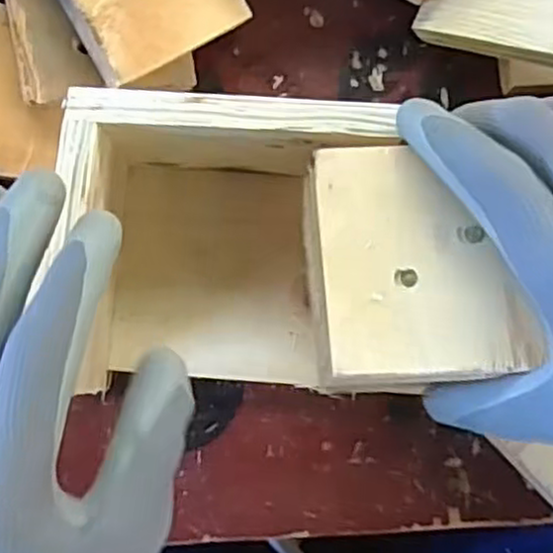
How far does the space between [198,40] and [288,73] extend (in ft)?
0.196

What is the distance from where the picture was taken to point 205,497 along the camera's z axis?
1.225 ft

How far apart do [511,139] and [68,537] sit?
202 millimetres

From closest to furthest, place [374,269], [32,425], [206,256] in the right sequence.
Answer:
[32,425], [374,269], [206,256]

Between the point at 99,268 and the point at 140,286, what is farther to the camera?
the point at 140,286

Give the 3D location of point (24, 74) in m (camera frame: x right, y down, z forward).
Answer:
(-0.125, -0.100, 0.338)

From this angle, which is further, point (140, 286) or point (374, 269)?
point (140, 286)

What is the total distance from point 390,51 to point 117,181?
0.553 feet

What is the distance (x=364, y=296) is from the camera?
27.7cm

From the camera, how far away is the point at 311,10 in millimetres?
396

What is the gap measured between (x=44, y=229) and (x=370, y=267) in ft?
0.396

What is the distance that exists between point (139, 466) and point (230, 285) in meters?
0.126

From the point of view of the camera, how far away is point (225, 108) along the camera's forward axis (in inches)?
11.63

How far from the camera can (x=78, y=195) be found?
29.2 centimetres

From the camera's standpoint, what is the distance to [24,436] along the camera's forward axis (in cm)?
22.6

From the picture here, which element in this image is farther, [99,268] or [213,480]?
[213,480]

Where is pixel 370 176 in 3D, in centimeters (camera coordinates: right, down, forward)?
(3.6, -4.0, 28.6)

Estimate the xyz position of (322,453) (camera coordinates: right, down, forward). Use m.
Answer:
(0.020, 0.083, 0.374)

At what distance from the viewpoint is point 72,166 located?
0.957ft

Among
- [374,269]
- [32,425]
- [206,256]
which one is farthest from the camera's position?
[206,256]

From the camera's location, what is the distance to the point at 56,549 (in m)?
0.242

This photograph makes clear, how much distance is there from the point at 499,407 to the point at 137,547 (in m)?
0.138

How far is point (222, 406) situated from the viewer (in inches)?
14.89
